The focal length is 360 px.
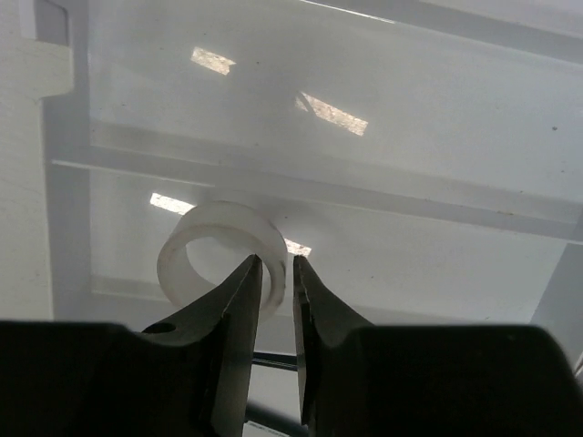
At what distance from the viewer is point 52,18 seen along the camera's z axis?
12.8 centimetres

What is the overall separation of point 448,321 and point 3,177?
0.252m

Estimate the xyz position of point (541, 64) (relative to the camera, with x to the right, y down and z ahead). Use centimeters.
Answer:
(11.7, -7.5, 16.5)

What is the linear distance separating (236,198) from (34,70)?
10.4cm

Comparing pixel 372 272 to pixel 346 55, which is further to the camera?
pixel 372 272

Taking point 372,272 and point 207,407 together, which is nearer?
point 207,407

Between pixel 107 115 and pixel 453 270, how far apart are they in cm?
19.6

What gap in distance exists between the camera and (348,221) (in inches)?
7.37

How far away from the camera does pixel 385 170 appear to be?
17.8cm

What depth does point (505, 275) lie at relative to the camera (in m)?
0.206

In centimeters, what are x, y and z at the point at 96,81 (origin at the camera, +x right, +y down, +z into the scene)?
(-8.6, -6.2, 15.5)

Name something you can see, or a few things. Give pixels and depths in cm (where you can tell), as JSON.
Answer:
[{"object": "white tray", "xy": [410, 101], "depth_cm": 16.7}, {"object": "translucent tape roll", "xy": [196, 235]}]

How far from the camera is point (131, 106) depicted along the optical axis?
159 mm

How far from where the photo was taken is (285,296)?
7.98 inches

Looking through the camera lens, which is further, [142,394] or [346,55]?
[346,55]

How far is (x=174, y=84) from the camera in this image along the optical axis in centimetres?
15.7

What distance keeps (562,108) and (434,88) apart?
6.7cm

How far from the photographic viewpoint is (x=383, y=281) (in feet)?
0.662
